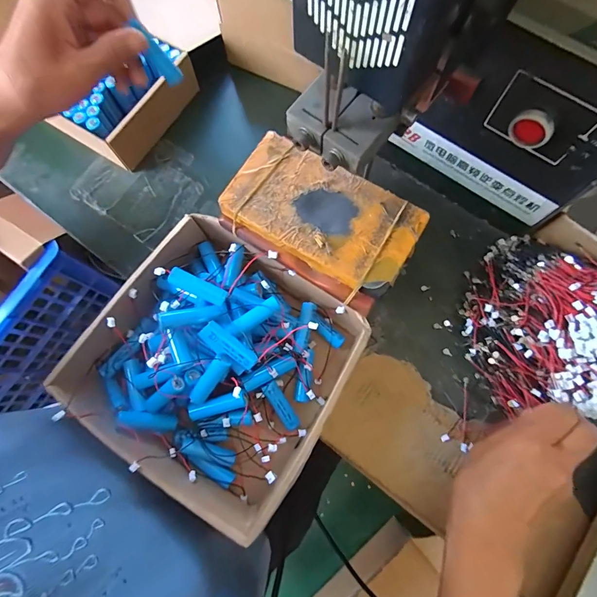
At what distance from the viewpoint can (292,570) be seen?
0.960m

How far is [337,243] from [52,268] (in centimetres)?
71.8

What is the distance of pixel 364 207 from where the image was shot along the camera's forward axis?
0.293 meters

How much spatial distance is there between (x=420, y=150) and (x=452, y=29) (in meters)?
0.209

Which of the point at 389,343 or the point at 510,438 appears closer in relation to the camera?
the point at 510,438

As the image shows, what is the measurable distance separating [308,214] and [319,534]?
0.976 m

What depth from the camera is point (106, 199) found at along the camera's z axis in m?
0.408

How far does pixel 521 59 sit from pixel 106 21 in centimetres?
29.9

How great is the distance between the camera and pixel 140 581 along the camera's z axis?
235 mm

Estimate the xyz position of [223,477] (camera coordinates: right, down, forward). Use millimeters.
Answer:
(-66, 157, 323)

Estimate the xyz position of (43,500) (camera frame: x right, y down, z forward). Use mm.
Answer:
(-160, 127, 231)

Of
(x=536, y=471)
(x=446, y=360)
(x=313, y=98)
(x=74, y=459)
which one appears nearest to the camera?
(x=313, y=98)

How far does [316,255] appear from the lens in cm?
28.3

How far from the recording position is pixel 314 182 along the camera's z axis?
29.9cm

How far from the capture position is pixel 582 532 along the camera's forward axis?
304mm

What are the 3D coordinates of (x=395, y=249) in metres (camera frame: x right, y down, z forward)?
(0.075, -0.038, 0.283)

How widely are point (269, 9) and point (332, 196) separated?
8.71 inches

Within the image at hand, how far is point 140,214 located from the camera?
0.406m

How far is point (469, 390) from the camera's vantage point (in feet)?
1.144

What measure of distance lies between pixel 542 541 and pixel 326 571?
0.818m

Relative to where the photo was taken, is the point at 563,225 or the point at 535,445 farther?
the point at 563,225

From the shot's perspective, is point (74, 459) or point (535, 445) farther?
point (74, 459)

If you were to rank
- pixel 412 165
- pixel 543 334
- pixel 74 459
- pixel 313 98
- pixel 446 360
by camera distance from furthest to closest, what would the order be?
pixel 412 165 > pixel 446 360 > pixel 543 334 > pixel 74 459 > pixel 313 98
